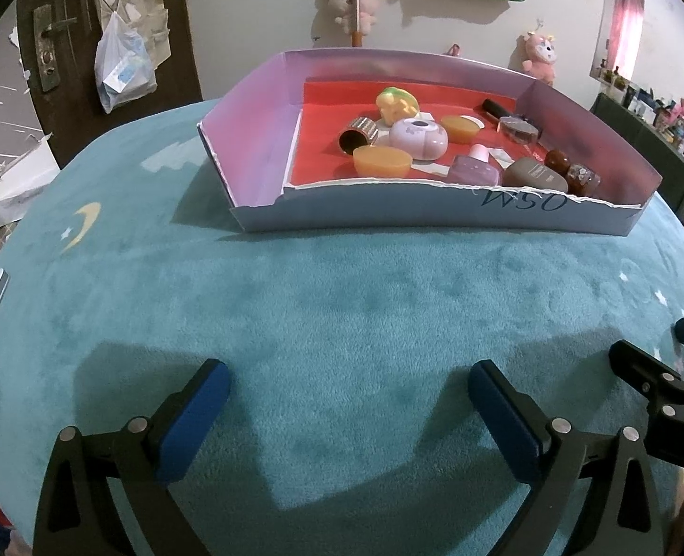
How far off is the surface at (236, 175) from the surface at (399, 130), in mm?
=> About 124 millimeters
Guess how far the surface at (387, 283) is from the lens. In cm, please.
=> About 13.6 centimeters
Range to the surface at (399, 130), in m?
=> About 0.191 meters
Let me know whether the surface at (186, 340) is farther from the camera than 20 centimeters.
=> Nope
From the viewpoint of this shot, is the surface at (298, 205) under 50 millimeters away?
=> Nope
